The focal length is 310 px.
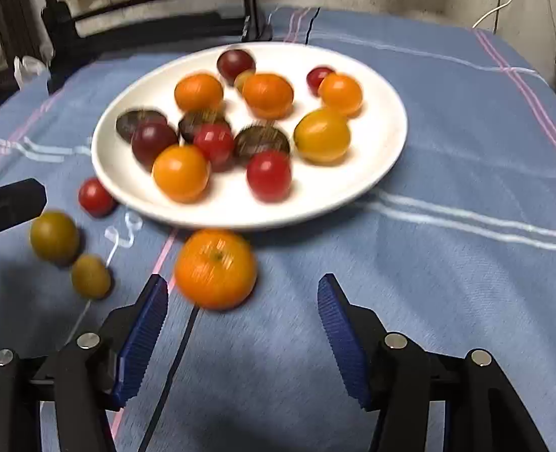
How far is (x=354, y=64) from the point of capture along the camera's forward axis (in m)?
0.27

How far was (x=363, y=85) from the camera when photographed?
26.1 cm

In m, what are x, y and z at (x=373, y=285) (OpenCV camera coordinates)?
(0.055, 0.034, 0.169)

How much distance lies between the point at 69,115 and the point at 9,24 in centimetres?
131.9

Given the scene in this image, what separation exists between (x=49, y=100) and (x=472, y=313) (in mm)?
556

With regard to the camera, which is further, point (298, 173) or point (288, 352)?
point (298, 173)

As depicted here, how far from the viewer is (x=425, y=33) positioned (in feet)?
1.36

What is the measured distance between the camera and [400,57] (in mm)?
354

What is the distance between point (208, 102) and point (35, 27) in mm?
1635

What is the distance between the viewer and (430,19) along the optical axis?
0.78m

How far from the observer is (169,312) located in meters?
0.16

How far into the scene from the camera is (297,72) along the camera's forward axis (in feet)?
0.98

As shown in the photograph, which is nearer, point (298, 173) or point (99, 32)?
point (298, 173)

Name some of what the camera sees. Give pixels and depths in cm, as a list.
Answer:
- round orange mandarin (215,268): 14.8 cm
- white round ceramic plate (383,156): 19.6 cm

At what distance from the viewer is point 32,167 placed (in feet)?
0.83

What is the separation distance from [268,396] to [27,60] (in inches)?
54.41

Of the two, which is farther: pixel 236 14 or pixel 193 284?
pixel 236 14

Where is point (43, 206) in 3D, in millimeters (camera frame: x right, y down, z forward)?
(-108, -7, 114)
